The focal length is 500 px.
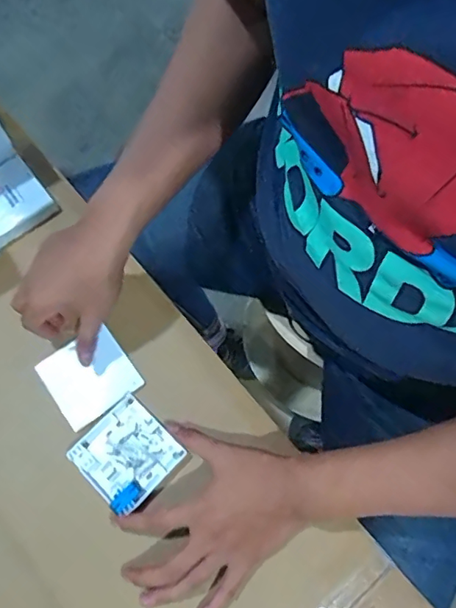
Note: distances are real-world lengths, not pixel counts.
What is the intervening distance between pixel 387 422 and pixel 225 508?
0.634 feet

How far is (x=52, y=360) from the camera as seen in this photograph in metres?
0.542

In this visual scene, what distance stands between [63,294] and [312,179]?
26.0cm

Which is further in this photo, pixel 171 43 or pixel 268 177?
pixel 171 43

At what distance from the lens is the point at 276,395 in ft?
3.022

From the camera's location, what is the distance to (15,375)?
597 millimetres

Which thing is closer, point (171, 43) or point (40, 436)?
point (40, 436)

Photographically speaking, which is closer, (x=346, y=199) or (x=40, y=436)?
(x=346, y=199)

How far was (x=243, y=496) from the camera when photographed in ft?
1.483

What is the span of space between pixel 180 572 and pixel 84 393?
7.85 inches

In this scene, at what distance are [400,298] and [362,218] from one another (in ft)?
0.196

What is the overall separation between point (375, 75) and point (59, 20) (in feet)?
6.895

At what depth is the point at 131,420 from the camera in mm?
513

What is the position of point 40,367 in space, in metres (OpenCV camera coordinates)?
(-0.202, 0.069, 0.541)

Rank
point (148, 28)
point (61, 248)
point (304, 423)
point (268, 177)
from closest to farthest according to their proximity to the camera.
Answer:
point (268, 177)
point (61, 248)
point (304, 423)
point (148, 28)

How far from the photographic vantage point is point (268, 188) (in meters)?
0.416

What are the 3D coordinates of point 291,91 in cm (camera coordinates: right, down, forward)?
(3.8, -12.8, 30.8)

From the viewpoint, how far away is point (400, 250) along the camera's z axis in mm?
300

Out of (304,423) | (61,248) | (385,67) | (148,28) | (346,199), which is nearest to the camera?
(385,67)

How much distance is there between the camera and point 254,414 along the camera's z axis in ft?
1.785

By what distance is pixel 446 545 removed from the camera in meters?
0.515

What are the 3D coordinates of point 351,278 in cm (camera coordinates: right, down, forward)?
(8.4, -1.7, 34.6)

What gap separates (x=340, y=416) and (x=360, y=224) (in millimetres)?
319
